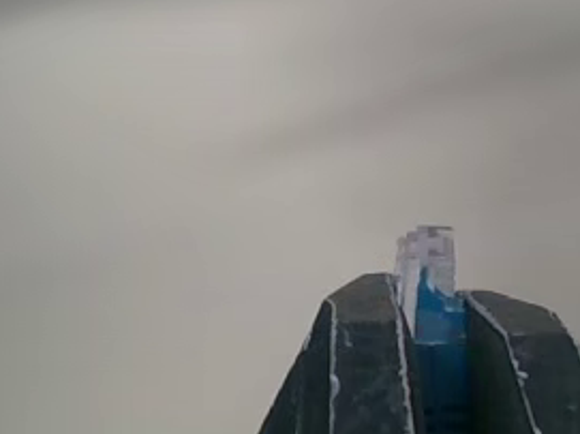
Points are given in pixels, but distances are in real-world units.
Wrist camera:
Work out how far the point at (x=516, y=347) is from the point at (x=504, y=349).
Answer: 0.1 cm
Under 3 cm from the camera, the point at (x=521, y=428)? (Y/N)
Answer: N
is the camera less than 18 cm away from the point at (x=489, y=308)
(Y/N)
Answer: Y
